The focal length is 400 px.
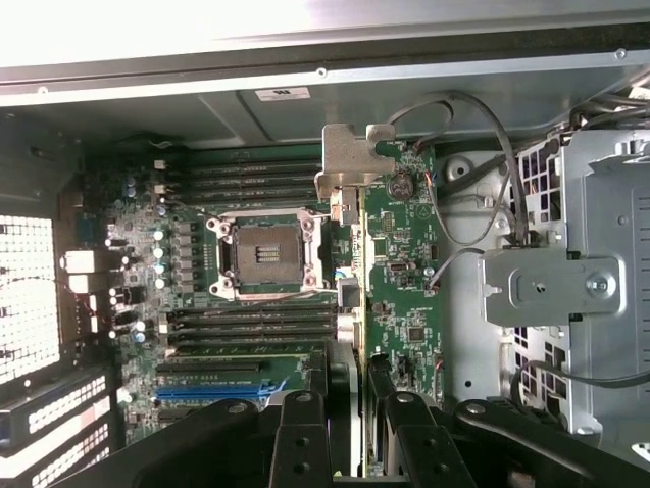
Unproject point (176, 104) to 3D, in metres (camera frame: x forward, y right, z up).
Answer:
(0.249, -0.092, 0.086)

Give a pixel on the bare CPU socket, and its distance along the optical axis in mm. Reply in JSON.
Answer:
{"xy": [259, 249], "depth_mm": 340}

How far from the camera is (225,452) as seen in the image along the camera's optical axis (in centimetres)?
9.1

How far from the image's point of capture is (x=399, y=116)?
0.249 metres

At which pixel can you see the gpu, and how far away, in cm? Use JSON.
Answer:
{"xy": [348, 295], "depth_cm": 14.9}

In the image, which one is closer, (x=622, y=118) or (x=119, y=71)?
(x=119, y=71)

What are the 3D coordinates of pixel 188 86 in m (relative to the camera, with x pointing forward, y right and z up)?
(0.195, -0.066, 0.077)

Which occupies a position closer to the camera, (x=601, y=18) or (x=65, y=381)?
(x=601, y=18)

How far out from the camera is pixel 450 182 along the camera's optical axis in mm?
348

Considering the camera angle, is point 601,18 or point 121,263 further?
point 121,263

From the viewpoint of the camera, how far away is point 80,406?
12.04 inches

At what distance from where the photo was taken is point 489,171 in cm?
34.9

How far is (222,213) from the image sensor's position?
0.343 m

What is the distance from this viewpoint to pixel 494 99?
0.252 metres

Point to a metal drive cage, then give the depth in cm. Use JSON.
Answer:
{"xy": [555, 290], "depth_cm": 25.2}

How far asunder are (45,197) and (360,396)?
0.922ft

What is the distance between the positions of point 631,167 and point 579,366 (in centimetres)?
12.8

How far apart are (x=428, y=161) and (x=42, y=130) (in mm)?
282

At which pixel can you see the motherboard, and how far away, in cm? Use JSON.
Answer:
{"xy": [255, 337], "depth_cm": 34.0}

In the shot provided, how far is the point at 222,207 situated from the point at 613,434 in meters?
0.314

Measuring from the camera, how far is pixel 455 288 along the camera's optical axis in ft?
1.138
